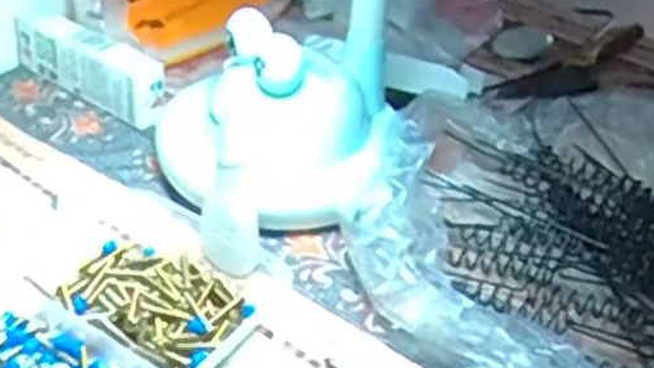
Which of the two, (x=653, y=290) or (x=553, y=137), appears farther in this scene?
(x=553, y=137)

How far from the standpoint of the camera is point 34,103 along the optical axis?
0.585 metres

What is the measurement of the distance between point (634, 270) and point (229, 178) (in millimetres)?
213

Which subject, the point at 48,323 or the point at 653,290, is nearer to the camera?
the point at 48,323

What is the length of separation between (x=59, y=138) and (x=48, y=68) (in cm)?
7.0

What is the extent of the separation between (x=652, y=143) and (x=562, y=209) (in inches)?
3.86

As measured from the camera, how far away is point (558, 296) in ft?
1.510

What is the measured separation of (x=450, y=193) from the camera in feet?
1.719

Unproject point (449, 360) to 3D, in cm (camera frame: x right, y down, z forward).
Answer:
(5.7, 8.2, 42.0)

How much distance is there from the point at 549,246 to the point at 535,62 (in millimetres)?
244

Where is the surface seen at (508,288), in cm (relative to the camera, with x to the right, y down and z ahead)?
(9.3, 5.4, 46.4)

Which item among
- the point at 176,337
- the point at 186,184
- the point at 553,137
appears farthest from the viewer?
the point at 553,137

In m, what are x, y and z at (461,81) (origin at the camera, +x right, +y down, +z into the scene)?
(0.089, -0.068, 0.595)

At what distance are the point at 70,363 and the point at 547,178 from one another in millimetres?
297

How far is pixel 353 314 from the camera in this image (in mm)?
445

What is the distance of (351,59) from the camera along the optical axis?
53.6 centimetres

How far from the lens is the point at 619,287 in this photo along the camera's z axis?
0.462m

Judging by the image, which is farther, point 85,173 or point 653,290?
point 85,173

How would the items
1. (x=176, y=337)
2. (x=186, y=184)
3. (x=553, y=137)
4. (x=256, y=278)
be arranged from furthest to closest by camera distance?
(x=553, y=137)
(x=186, y=184)
(x=256, y=278)
(x=176, y=337)

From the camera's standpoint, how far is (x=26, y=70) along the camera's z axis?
2.020 feet

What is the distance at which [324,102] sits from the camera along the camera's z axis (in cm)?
49.8

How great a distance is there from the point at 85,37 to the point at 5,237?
6.39 inches

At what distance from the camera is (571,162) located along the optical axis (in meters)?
0.566
